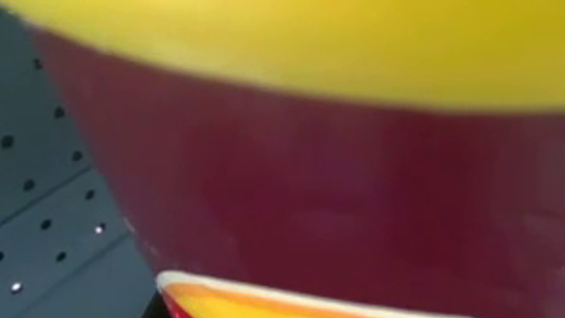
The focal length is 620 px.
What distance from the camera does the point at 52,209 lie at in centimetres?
29.4

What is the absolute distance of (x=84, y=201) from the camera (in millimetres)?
307

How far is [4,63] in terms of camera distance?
24.7cm

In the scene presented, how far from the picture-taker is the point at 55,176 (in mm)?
289

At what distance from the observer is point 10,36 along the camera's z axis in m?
0.24

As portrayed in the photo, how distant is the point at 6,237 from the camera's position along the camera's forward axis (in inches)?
11.01
